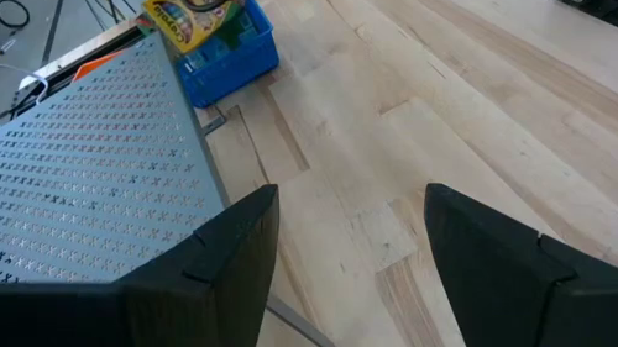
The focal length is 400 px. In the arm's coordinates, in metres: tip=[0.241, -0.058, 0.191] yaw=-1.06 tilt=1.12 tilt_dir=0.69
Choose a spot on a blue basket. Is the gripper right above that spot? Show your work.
Blue basket: pixel (228, 74)
Going straight down, the gripper lands: below the picture
Offset right in the picture ≈ -0.194 m
Offset up in the picture ≈ 0.327 m
Picture right, in the arm's axes = (cos(yaw), sin(yaw)) = (cos(-1.06), sin(-1.06)) = (0.489, -0.872)
Picture up, in the arm's axes = (-sin(yaw), cos(yaw)) = (0.872, 0.489)
Move = offset right * picture right + offset up * picture up = -0.194 * (0.489, -0.872) + 0.327 * (0.872, 0.489) = (0.190, 0.329) m
New position = tip + move = (0.241, -0.058) + (0.190, 0.329) = (0.431, 0.271) m
Distance to move = sqrt(0.190^2 + 0.329^2) = 0.380 m
Lined up (within 0.02 m)? 0.380 >= 0.02, so no
